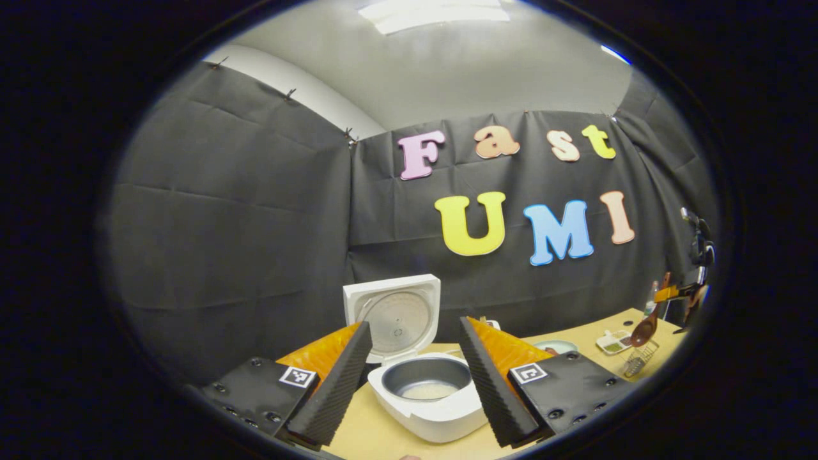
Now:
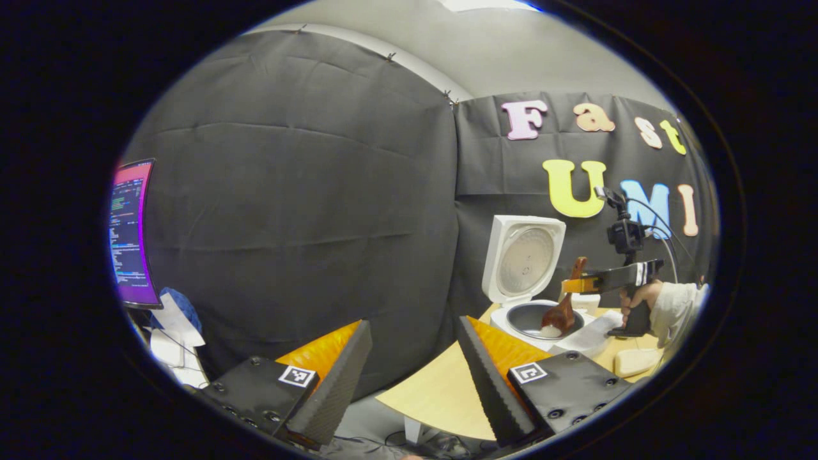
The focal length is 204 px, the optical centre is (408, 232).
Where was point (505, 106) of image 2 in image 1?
[401, 142]
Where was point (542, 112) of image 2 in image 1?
[439, 144]
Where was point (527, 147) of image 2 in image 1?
[420, 186]
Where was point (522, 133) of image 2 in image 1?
[415, 171]
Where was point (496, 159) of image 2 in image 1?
[388, 203]
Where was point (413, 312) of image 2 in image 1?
hidden
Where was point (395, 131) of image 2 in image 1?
[277, 184]
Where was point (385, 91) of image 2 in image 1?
[272, 139]
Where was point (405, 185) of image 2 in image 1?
[287, 241]
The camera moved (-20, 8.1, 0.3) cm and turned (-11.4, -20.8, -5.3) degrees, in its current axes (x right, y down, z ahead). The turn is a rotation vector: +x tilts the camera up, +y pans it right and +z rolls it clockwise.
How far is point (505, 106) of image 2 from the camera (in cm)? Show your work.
Match in image 1: (401, 142)
Lens distortion: too large to triangulate
Depth ≈ 98.2 cm
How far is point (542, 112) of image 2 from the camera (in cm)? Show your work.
Match in image 1: (439, 144)
Lens distortion: too large to triangulate
Depth ≈ 81.9 cm
